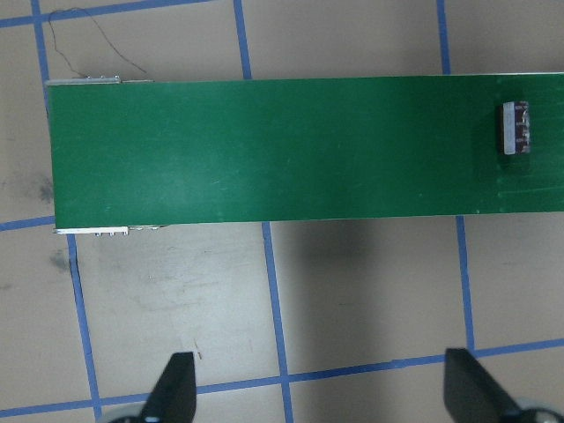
Sideways move to line up with the capacitor, please. Use mm. Leave out the unit. Positive means right. Answer: 230
Quick one: depth of the capacitor? Use mm. Leave out the unit. Answer: 424
What's the z-distance of the belt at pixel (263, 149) from the camera? Use mm. Leave out the unit. Answer: 438
